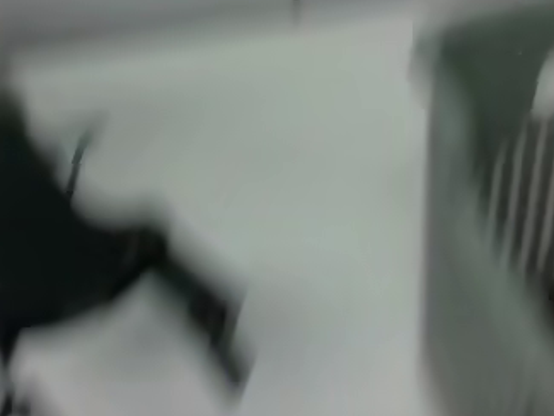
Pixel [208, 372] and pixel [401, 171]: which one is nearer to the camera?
pixel [208, 372]
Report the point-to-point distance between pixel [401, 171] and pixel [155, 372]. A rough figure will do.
9 inches
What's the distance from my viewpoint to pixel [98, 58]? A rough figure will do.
31 inches
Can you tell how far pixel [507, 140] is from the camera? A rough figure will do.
18 inches
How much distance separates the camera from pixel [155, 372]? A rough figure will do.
21 inches
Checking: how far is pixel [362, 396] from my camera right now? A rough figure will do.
20 inches
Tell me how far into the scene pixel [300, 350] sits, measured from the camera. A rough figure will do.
22 inches
